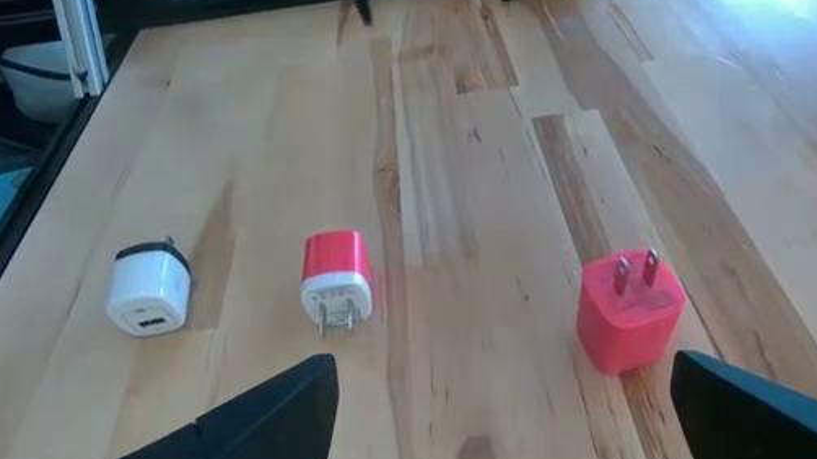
Moving the white adapter at pixel (147, 306) toward the red adapter at pixel (630, 295): is that a move to the left or to the right in this view? -> Right.
do the fingertips overshoot the red adapter at pixel (630, 295) when the gripper goes 0.04 m forward? -> No.
